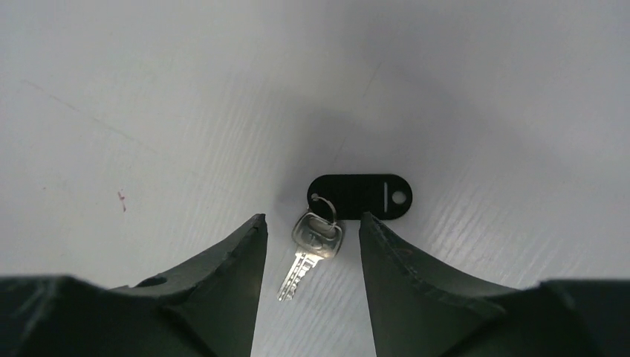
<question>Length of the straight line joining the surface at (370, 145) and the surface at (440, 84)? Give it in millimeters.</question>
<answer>40 millimeters</answer>
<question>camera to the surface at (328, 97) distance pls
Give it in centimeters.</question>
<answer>15.1 centimeters</answer>
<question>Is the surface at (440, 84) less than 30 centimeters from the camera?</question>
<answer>Yes</answer>
